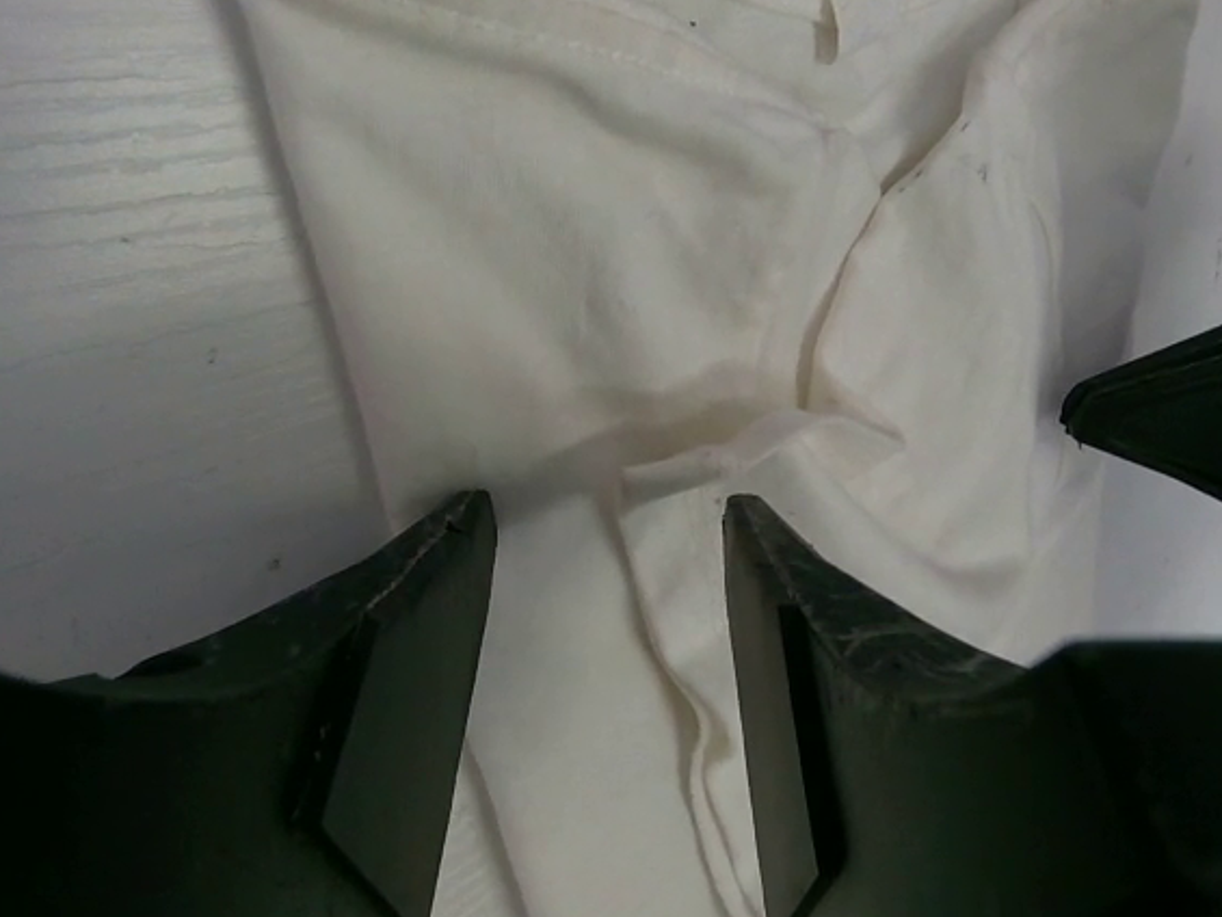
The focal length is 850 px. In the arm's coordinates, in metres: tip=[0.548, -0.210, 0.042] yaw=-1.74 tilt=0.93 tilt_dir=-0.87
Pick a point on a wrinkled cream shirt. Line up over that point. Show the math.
Wrinkled cream shirt: pixel (611, 215)
Where the gripper would land: (566, 496)
Error right in the picture ≈ 0.003 m
Error up in the picture ≈ 0.051 m
Picture right, in the arm's axes = (cos(yaw), sin(yaw)) = (cos(-1.74), sin(-1.74)) = (-0.168, -0.986)
Picture up, in the arm's axes = (-sin(yaw), cos(yaw)) = (0.986, -0.168)
Move = error right · picture right + error up · picture up = 0.003 · (-0.168, -0.986) + 0.051 · (0.986, -0.168) = (0.050, -0.012) m
New position = tip + move = (0.548, -0.210) + (0.050, -0.012) = (0.598, -0.222) m
Distance to move = √(0.050² + (-0.012)²) = 0.051 m
Lined up before moving (within 0.02 m)? 0.051 ≥ 0.02, so no
